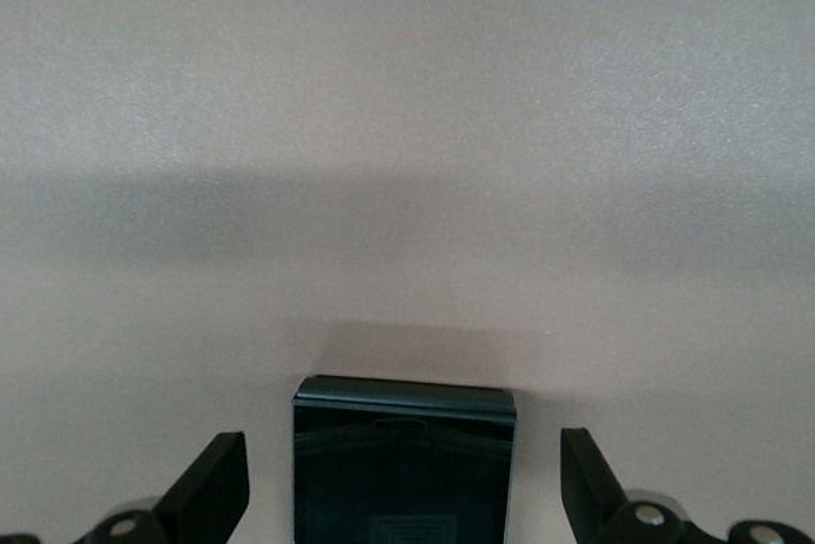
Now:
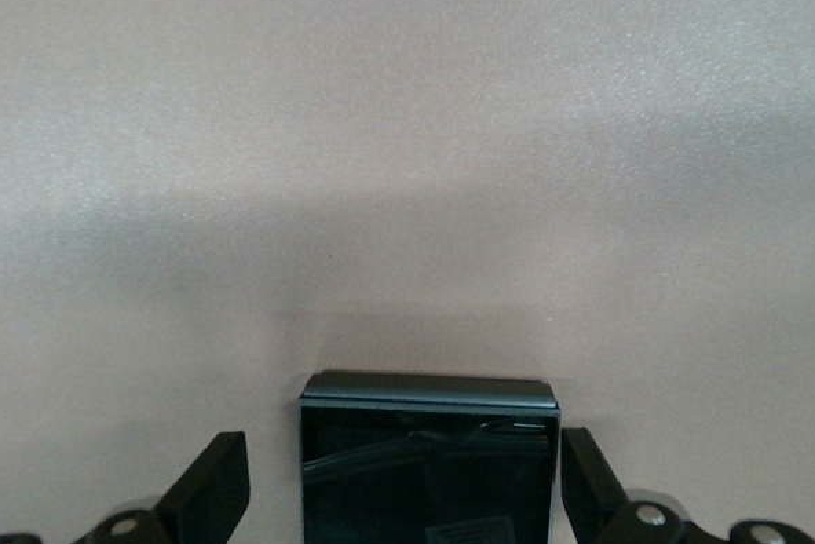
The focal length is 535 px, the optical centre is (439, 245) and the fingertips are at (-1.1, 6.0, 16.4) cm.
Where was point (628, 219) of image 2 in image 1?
[630, 257]
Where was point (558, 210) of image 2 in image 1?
[571, 239]
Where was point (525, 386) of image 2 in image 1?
[496, 395]
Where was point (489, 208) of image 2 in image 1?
[511, 227]
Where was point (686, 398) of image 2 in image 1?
[654, 420]
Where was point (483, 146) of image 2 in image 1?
[516, 173]
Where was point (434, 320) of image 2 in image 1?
[426, 333]
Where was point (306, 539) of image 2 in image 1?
[296, 520]
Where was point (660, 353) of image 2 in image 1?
[638, 377]
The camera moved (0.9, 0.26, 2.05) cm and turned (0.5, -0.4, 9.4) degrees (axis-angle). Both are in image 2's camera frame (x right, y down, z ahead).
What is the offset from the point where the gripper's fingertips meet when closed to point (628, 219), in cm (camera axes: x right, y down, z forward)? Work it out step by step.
Match in image 1: (630, 257)
Lens distortion: small
With the camera's turn undone = (630, 257) rotated by (-0.5, 0.4, -9.4) degrees = (634, 230)
Parallax in y = 230 - 219 = 11 px
Pixels from centre = 230 - 245 = -15 px
Depth = (focal length × move down - pixels from centre × move ahead) / parallax = (535 × 0.26 - (-15) × 2.05) / 11 = (139.1 - (-30.75)) / 11 = 169.85 / 11 = 15.4 cm
Right of the camera = (x - centre x) × depth / focal length = (628 - 439) × 15.4 / 535 = 5.4 cm
Down from the camera = (y - centre y) × depth / focal length = (219 - 245) × 15.4 / 535 = -0.7 cm
Offset = (right, down, depth) - fingertips = (5.4, -0.7, 15.4) - (-1.1, 6.0, 16.4) = (6.5, -6.7, -1.0) cm
Is that point where the fingertips would close? no
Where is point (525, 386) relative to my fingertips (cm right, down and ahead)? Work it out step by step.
Match in image 1: (496, 395)
Lens distortion: small
With the camera's turn undone = (496, 395) rotated by (-0.5, 0.4, -9.4) degrees = (524, 388)
Parallax in y = 388 - 386 = 2 px, too small to triangulate
Depth ≈ 15.2 cm
Right of the camera = (x - centre x) × depth / focal length = (525 - 439) × 15.2 / 535 = 2.4 cm
Down from the camera = (y - centre y) × depth / focal length = (386 - 245) × 15.2 / 535 = 4.0 cm
Offset = (right, down, depth) - fingertips = (2.4, 4.0, 15.2) - (-1.1, 6.0, 16.4) = (3.5, -2.0, -1.2) cm
Is that point where the fingertips would close? no
